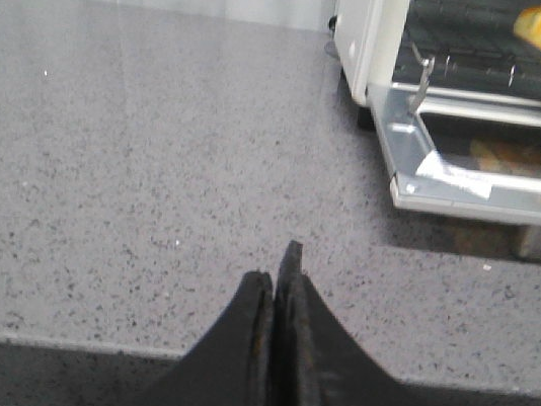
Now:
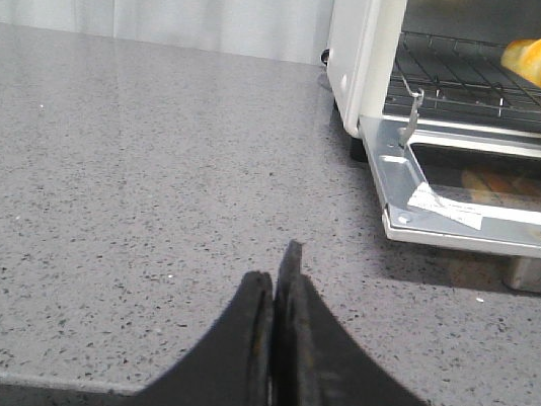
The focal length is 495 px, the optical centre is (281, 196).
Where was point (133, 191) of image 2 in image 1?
[139, 159]
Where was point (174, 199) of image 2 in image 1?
[180, 167]
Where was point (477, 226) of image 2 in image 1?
[486, 195]
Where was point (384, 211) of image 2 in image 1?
[392, 179]
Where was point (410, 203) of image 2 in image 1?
[419, 171]
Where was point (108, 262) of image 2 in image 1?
[116, 228]
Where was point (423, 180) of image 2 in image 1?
[432, 149]
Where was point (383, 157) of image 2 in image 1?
[391, 126]
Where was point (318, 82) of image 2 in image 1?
[325, 50]
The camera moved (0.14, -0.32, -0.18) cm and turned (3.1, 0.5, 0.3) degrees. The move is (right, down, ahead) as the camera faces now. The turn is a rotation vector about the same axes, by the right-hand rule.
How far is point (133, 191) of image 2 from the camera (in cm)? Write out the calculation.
In image 1: (139, 159)
Lens distortion: small
Corrected for the turn = (139, 159) rotated by (-3.1, -0.5, -0.3) degrees = (135, 187)
Parallax in y = 187 - 191 = -4 px, too small to triangulate
Estimated depth ≈ 31.6 cm
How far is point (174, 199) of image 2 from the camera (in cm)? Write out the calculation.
In image 1: (180, 167)
Lens distortion: small
Corrected for the turn = (180, 167) rotated by (-3.1, -0.5, -0.3) degrees = (176, 194)
Parallax in y = 194 - 199 = -5 px, too small to triangulate
Estimated depth ≈ 31.3 cm
